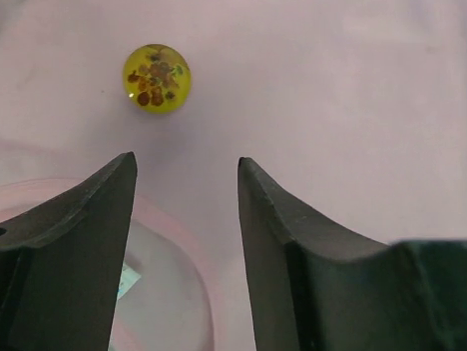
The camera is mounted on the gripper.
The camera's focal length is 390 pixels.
**What's the along-axis gap between the gripper tips and the brooch?**
roughly 8.7cm

**How far is the collar from my fingertips?**
roughly 12.0cm

**How far is the brooch displaced sideways from the gripper fingers?**
2.2cm left

